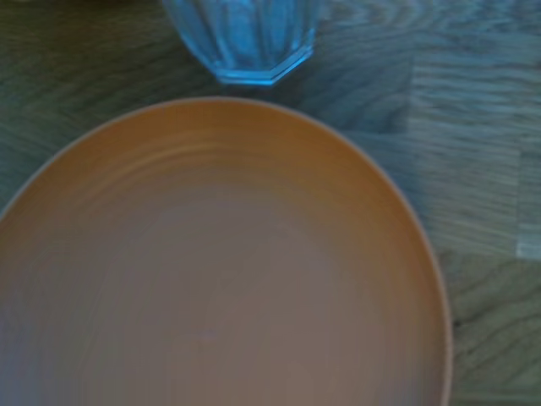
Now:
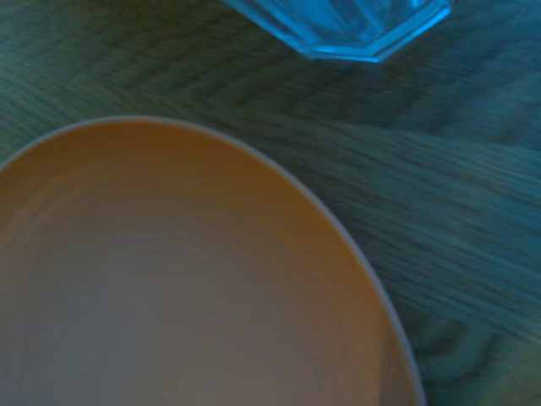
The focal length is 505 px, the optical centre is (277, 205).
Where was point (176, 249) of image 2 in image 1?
[137, 220]
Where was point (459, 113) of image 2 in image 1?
[322, 113]
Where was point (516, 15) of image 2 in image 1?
[346, 57]
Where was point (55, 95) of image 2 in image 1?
[6, 119]
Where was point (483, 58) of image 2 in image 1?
[331, 81]
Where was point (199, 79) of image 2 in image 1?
[141, 100]
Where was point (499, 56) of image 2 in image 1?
[339, 80]
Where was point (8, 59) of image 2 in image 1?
out of view
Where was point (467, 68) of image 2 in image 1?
[323, 87]
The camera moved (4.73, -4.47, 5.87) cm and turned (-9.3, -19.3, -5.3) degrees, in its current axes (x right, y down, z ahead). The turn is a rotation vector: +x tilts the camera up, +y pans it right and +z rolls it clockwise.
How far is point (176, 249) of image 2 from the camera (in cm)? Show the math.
In image 1: (137, 220)
Lens distortion: small
With the camera's turn undone = (137, 220) rotated by (9.3, 19.3, 5.3) degrees = (313, 133)
Disparity in x = 313 - 176 = 137 px
Pixels from centre = 313 - 277 = 36 px
Depth = (focal length × move right - pixels from centre × move ahead) / disparity = (505 × 4.73 - 36 × 5.87) / 137 = (2388.65 - 211.32) / 137 = 2177.33 / 137 = 15.9 cm
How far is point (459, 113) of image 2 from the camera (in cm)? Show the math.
In image 1: (322, 113)
Lens distortion: small
With the camera's turn undone = (322, 113) rotated by (9.3, 19.3, 5.3) degrees = (527, 24)
Disparity in y = 24 - 113 = -89 px
Pixels from centre = 24 - 205 = -181 px
Depth = (focal length × move down - pixels from centre × move ahead) / disparity = (505 × (-4.47) - (-181) × 5.87) / (-89) = (-2257.35 - (-1062.47)) / (-89) = -1194.88 / (-89) = 13.4 cm
